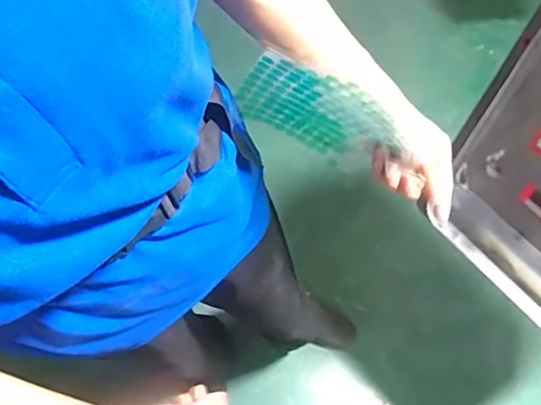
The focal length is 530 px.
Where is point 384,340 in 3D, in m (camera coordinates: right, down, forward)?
(0.277, 0.335, 1.284)

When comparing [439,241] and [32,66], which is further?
[439,241]

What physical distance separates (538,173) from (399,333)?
608mm

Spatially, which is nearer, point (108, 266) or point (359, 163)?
point (108, 266)

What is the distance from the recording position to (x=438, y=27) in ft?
5.751

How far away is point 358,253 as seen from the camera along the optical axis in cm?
134.5

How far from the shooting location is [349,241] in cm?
135.8

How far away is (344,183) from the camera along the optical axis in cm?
138.3

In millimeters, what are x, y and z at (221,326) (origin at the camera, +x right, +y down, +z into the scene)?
(-114, 291, 1234)

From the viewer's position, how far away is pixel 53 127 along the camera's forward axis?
241mm

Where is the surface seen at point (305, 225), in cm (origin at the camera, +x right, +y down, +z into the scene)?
(9.1, 6.0, 138.6)

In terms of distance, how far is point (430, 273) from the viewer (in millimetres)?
1324

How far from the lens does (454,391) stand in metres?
1.229

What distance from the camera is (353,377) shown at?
1243mm

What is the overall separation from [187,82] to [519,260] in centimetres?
68.6

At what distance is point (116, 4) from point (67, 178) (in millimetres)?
90

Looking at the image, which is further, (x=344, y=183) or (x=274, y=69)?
(x=344, y=183)

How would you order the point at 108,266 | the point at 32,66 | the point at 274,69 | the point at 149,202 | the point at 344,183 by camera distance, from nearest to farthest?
the point at 32,66, the point at 149,202, the point at 108,266, the point at 274,69, the point at 344,183

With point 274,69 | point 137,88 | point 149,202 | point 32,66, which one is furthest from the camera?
point 274,69

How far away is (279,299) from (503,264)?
1.199ft

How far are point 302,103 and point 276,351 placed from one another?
0.879 metres

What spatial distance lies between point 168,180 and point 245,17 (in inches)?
6.49

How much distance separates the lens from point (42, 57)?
218mm
